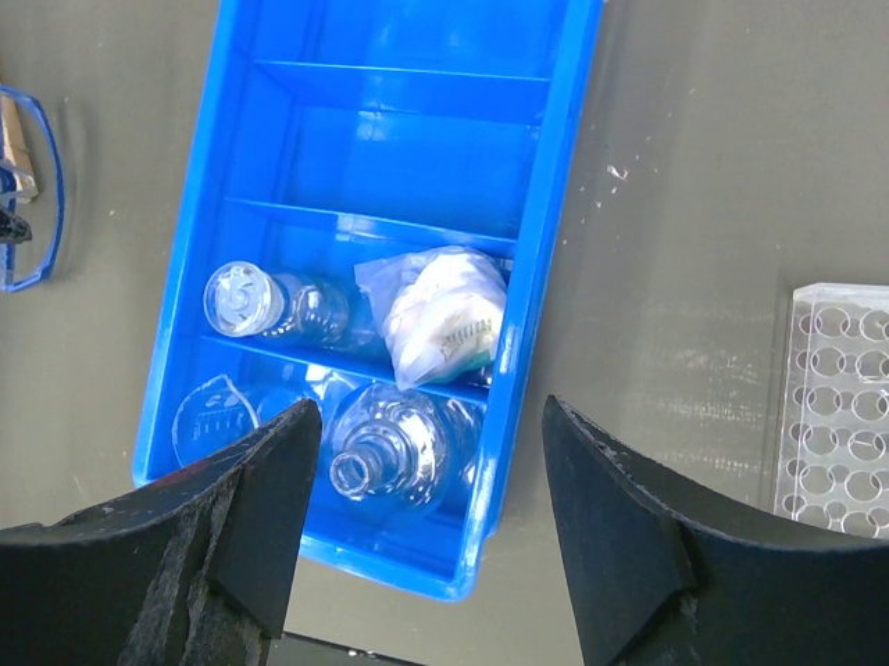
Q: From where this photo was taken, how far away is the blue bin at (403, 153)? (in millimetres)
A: Around 353 mm.
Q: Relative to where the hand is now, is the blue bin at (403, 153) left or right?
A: Left, no doubt.
